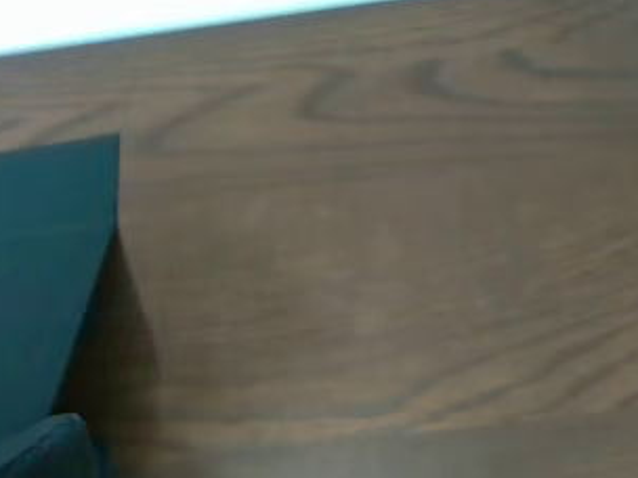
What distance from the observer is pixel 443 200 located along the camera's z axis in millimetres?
507

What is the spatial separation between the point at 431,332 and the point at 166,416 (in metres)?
0.20

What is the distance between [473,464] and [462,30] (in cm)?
34.0

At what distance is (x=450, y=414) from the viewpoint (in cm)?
45.8

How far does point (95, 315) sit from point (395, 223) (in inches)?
9.27

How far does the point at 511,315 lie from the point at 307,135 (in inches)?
8.45

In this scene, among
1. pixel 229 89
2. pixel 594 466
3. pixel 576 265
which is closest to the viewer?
pixel 594 466

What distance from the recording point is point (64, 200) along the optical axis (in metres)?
0.58

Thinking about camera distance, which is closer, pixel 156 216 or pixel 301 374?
pixel 301 374

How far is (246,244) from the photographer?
0.53 m

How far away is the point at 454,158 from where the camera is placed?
1.693ft

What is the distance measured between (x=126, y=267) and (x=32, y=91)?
19.4cm

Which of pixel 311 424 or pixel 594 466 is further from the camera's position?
pixel 311 424

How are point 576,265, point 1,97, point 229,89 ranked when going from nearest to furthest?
1. point 576,265
2. point 229,89
3. point 1,97

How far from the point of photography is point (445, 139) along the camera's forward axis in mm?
522

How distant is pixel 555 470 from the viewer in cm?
43.2

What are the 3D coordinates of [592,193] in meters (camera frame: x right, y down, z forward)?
(0.203, -0.033, 0.483)

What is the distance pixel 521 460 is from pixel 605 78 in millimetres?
297

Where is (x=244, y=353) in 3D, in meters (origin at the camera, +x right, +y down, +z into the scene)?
(-0.051, 0.082, 0.504)

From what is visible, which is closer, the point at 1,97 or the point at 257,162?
the point at 257,162

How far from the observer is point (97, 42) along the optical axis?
0.62 m

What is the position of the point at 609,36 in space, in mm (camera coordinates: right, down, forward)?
(235, -164, 519)

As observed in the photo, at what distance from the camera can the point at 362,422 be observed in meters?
0.47
